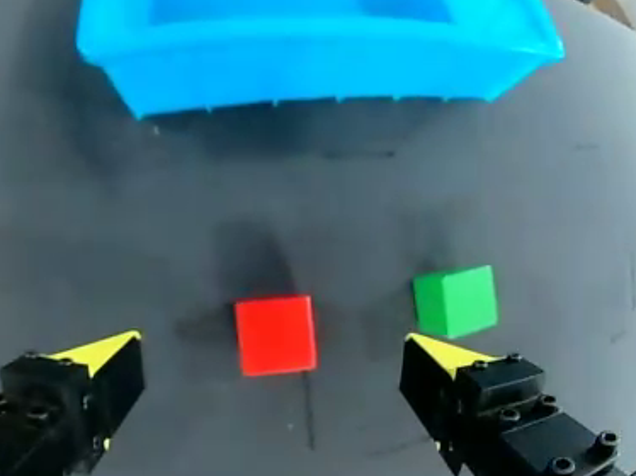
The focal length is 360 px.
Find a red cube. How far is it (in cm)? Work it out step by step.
Pixel: (274, 335)
Edge pixels: (236, 339), (316, 332)
Size in pixels = sqrt((316 - 236)^2 + (339 - 332)^2) = 80 px
Physical size ≈ 3.2 cm
Depth = focal length * physical size / size in pixels = 360 * 3.2 / 80 = 14.4 cm
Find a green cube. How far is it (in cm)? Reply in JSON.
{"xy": [458, 301], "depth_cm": 14.2}
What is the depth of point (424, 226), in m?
0.178
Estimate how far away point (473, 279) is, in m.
0.145
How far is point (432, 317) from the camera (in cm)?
15.3
